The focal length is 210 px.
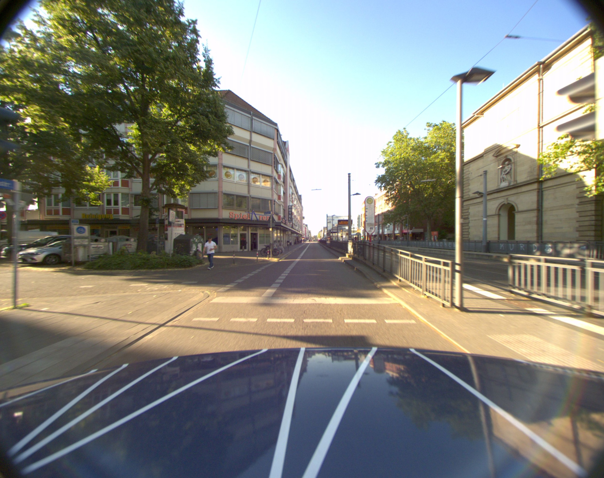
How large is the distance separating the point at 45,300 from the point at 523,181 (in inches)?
1211

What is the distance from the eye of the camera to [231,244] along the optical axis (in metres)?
23.6

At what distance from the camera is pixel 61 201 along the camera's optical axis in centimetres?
1861

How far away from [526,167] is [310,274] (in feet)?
75.6

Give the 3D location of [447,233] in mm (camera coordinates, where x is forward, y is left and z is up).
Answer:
(43246, -29386, 1534)

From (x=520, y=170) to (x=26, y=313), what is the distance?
30.9 metres

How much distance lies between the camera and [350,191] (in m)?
16.5

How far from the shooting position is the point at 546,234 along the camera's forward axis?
1751 cm

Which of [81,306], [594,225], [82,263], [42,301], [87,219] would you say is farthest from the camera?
[87,219]

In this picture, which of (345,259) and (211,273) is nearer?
(211,273)

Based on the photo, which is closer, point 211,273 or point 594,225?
point 211,273

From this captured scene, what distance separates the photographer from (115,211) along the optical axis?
75.2 ft

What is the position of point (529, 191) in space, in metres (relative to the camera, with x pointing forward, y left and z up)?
(18.51, -19.75, 4.38)

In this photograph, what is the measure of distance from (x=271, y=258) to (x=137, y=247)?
8749mm

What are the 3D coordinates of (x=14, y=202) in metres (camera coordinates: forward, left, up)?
(4.53, 6.18, 0.82)

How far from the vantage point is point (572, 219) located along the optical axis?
15.7 metres

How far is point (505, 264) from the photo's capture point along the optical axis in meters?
11.5

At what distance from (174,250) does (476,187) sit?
31.7 meters

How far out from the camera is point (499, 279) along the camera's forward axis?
7.62 m

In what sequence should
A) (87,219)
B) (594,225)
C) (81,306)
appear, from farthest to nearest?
(87,219) → (594,225) → (81,306)

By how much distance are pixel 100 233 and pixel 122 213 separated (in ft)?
11.7

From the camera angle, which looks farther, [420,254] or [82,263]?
[420,254]

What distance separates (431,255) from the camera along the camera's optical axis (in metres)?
17.2
